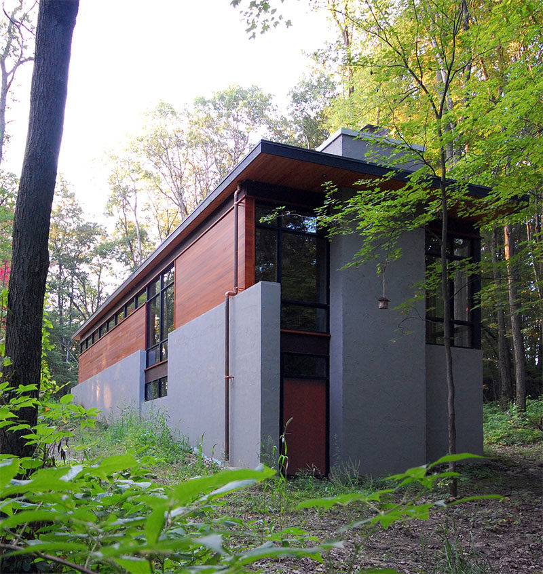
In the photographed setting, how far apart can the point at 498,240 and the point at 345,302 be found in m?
12.7

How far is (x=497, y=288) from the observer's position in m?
12.1

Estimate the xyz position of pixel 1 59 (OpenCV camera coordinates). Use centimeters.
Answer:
(-836, -704, 1789)

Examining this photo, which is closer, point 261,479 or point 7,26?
point 261,479

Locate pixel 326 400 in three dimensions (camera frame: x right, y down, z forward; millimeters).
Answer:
(840, 1749, 8906)

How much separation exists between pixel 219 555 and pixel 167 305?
1213 centimetres

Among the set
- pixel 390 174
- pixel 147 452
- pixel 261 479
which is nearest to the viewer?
pixel 261 479

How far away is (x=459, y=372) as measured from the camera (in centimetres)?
1009

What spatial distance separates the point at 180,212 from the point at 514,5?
73.8ft

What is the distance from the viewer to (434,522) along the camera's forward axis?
6.00m

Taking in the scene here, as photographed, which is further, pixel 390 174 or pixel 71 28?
pixel 390 174

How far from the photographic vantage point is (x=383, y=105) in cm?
793

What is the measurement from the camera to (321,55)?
8.83 meters

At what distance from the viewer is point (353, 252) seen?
9.12 metres

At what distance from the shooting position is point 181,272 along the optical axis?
39.7 feet

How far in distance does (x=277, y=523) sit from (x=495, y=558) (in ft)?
6.06

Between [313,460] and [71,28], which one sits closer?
[71,28]

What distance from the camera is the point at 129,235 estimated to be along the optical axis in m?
31.0

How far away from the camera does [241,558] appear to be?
862 mm

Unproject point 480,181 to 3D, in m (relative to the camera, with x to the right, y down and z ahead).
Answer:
(2.77, -1.40, 7.66)

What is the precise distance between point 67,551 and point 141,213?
2933 cm

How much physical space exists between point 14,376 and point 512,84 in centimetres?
620

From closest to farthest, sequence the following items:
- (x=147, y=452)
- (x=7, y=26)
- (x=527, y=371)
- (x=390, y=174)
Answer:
1. (x=390, y=174)
2. (x=147, y=452)
3. (x=7, y=26)
4. (x=527, y=371)
